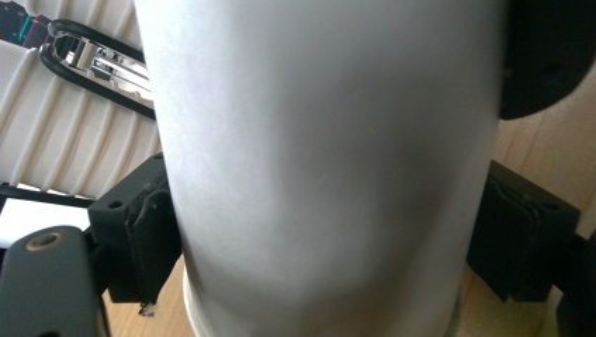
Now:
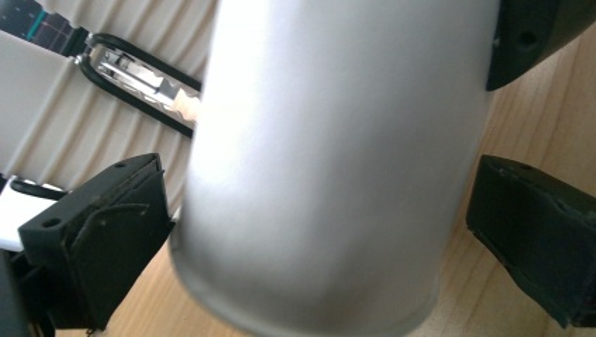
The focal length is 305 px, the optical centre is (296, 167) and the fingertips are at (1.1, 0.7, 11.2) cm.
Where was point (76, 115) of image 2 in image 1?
[41, 109]
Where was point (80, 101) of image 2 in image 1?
[45, 94]
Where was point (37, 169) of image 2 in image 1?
[6, 168]
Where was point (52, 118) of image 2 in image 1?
[16, 114]
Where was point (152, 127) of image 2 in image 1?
[127, 118]
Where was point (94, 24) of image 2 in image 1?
[52, 10]
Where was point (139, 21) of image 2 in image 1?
[99, 4]
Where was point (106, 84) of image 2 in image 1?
[71, 76]
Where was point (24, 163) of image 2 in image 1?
out of view
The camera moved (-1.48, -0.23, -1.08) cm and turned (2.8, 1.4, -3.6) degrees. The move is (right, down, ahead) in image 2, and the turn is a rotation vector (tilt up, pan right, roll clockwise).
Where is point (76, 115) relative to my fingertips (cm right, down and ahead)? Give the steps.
Same point in image 1: (41, 109)
Lens distortion: small
With the camera's turn undone = (41, 109) rotated by (-2.8, -1.4, 3.6) degrees = (34, 107)
Disparity in x = 34 - 76 = -42 px
Pixels from centre = 34 - 296 = -262 px
Depth = (focal length * move right - pixels from centre * move ahead) / disparity = (305 * (-1.48) - (-262) * (-1.08)) / (-42) = (-451.4 - 282.96) / (-42) = -734.36 / (-42) = 17.5 cm
Right of the camera = (x - centre x) * depth / focal length = (76 - 296) * 17.5 / 305 = -12.6 cm
Down from the camera = (y - centre y) * depth / focal length = (115 - 167) * 17.5 / 305 = -3.0 cm
Offset = (right, down, depth) - fingertips = (-12.6, -3.0, 17.5) - (1.1, 0.7, 11.2) = (-13.7, -3.7, 6.3) cm
If I closed now, would that point be between the fingertips? no
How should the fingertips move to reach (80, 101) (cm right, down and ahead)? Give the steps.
Same point in image 1: (45, 94)
Lens distortion: small
With the camera's turn undone = (45, 94) rotated by (-2.8, -1.4, 3.6) degrees = (40, 92)
Disparity in x = 40 - 80 = -40 px
Pixels from centre = 40 - 296 = -256 px
Depth = (focal length * move right - pixels from centre * move ahead) / disparity = (305 * (-1.48) - (-256) * (-1.08)) / (-40) = (-451.4 - 276.48) / (-40) = -727.88 / (-40) = 18.2 cm
Right of the camera = (x - centre x) * depth / focal length = (80 - 296) * 18.2 / 305 = -12.9 cm
Down from the camera = (y - centre y) * depth / focal length = (101 - 167) * 18.2 / 305 = -3.9 cm
Offset = (right, down, depth) - fingertips = (-12.9, -3.9, 18.2) - (1.1, 0.7, 11.2) = (-14.0, -4.6, 7.0) cm
If I closed now, would that point be between the fingertips? no
